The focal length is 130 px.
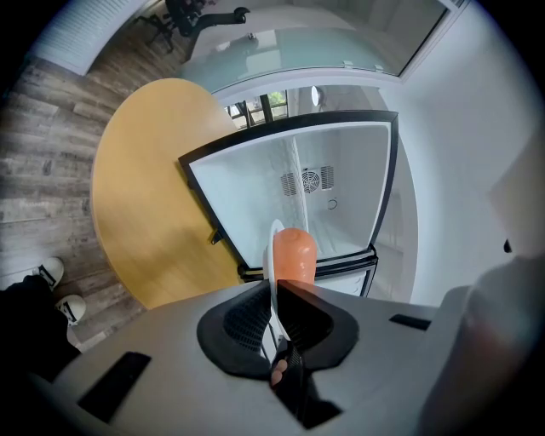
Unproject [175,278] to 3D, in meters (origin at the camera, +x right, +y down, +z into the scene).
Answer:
(-0.186, 0.115, 0.197)

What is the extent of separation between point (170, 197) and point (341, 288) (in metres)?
0.569

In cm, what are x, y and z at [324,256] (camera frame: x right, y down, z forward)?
(16.6, 12.8, 39.8)

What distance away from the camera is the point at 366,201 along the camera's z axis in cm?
31.7

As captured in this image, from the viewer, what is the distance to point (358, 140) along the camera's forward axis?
265 millimetres

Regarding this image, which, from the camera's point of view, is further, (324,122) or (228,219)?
(228,219)

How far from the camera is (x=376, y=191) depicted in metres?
0.264

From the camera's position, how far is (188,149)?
0.892 ft

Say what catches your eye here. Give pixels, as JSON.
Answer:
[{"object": "sausage", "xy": [295, 253]}]

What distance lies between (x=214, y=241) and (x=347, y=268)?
1.314ft

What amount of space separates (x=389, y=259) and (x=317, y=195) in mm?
3667

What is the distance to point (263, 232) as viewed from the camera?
550mm

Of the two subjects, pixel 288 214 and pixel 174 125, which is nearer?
pixel 174 125

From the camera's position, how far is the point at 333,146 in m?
0.376

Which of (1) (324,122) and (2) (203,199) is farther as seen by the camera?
(2) (203,199)

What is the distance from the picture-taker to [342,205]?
485mm

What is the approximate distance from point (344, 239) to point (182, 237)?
1.570 feet

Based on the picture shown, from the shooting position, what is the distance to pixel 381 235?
2.802 meters
